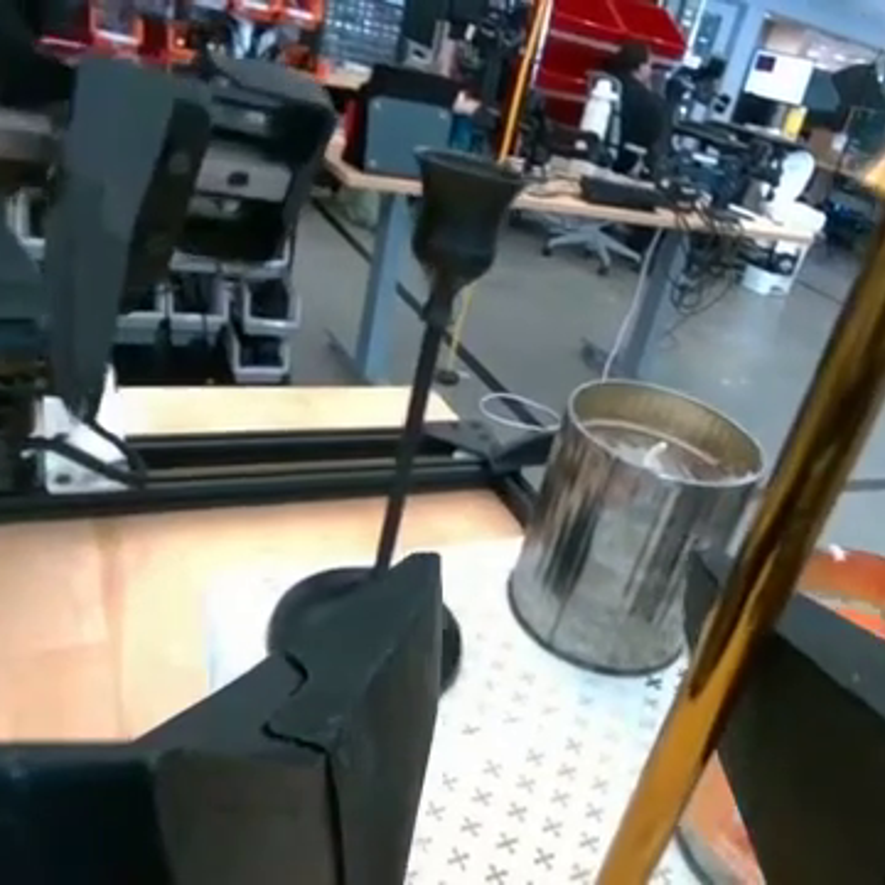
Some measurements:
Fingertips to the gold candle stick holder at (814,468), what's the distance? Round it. From the fingertips, the distance to the gold candle stick holder at (814,468) comes to 5 cm.
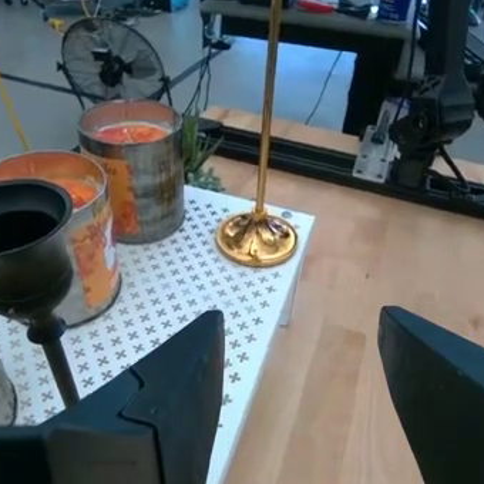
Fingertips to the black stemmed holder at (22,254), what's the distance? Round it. From the fingertips, the distance to the black stemmed holder at (22,254) comes to 7 cm.
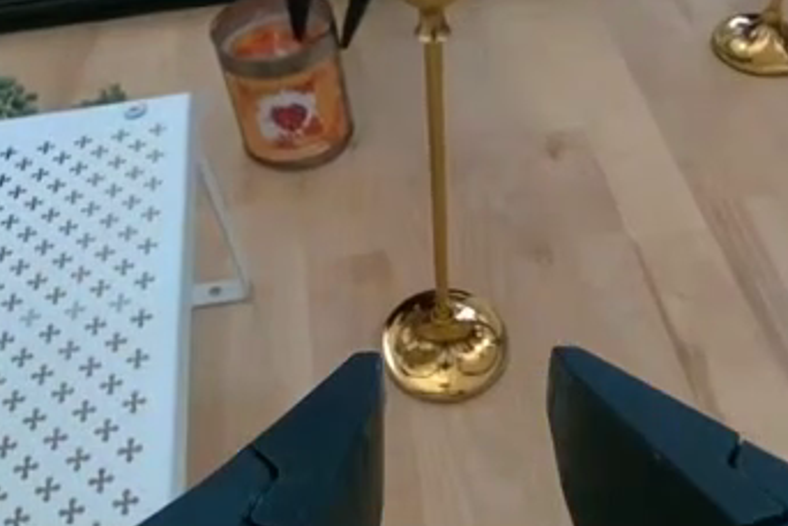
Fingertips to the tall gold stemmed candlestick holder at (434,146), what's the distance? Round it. From the fingertips, the distance to the tall gold stemmed candlestick holder at (434,146) comes to 18 cm.
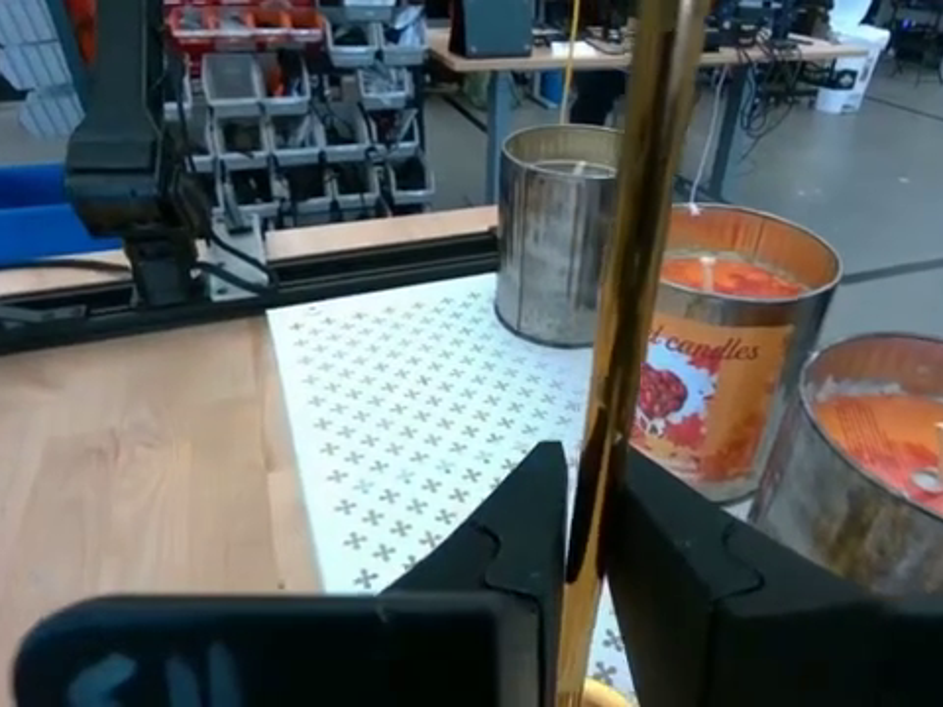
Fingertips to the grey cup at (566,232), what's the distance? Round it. From the fingertips, the distance to the grey cup at (566,232) comes to 19 cm.
